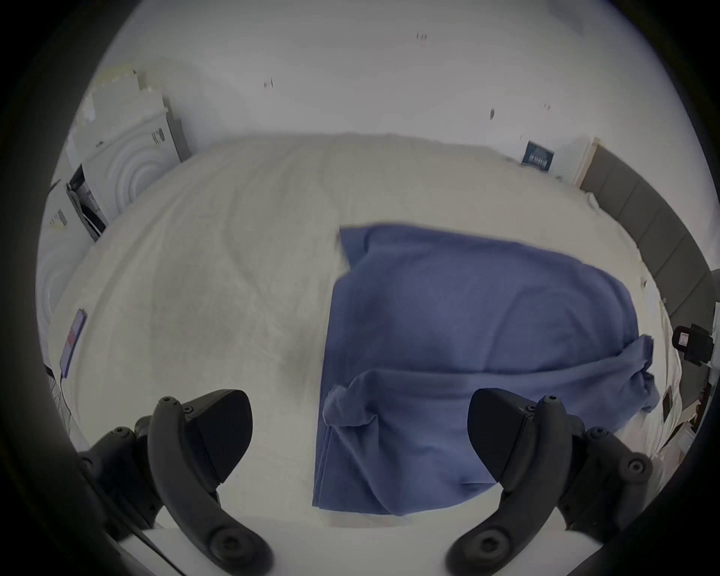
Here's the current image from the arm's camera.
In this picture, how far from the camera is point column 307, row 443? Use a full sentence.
The depth of point column 307, row 443 is 14.9 centimetres.
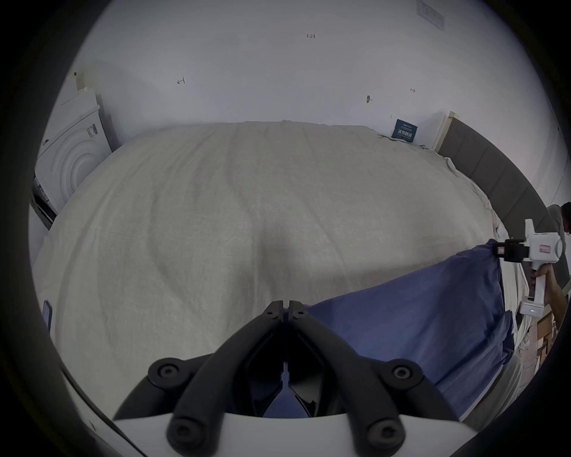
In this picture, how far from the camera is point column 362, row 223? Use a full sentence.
The depth of point column 362, row 223 is 29.8 centimetres.
